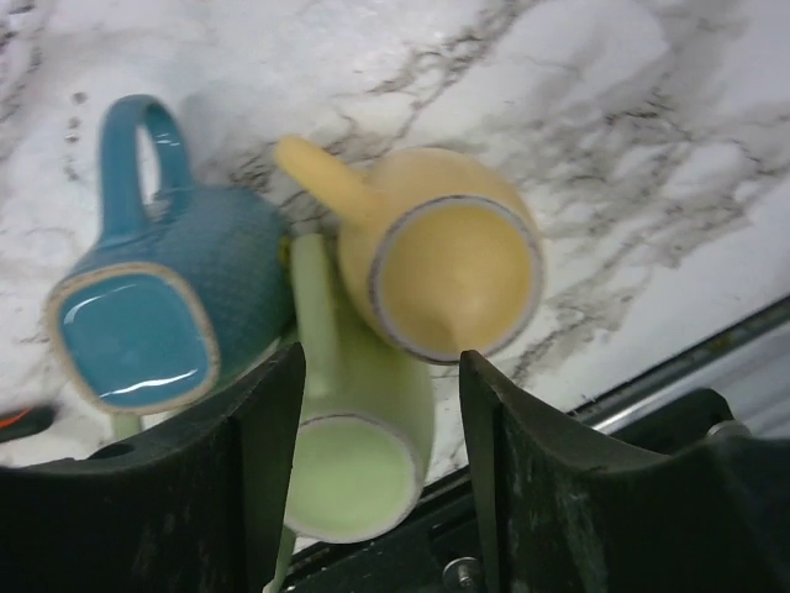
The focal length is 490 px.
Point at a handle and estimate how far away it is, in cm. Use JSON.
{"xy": [322, 173], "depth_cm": 16.9}
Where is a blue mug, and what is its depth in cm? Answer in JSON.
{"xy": [177, 302], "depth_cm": 14.7}
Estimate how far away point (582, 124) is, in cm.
23.8
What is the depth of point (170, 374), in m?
0.153
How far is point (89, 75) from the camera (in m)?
0.219
